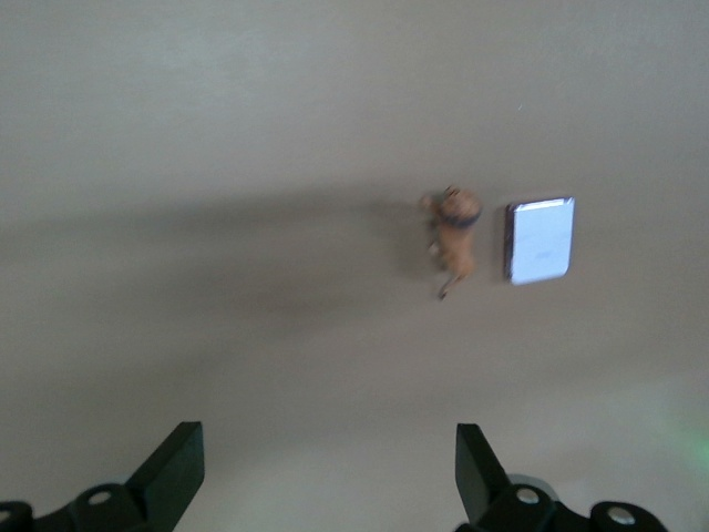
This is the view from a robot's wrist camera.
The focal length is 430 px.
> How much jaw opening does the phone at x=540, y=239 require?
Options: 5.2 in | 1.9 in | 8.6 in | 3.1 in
3.1 in
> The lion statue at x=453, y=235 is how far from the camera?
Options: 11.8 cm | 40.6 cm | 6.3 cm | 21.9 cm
40.6 cm
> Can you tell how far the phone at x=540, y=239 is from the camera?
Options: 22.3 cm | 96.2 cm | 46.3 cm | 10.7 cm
46.3 cm
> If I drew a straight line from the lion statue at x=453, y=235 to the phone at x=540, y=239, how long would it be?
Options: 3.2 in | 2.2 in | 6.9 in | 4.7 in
4.7 in
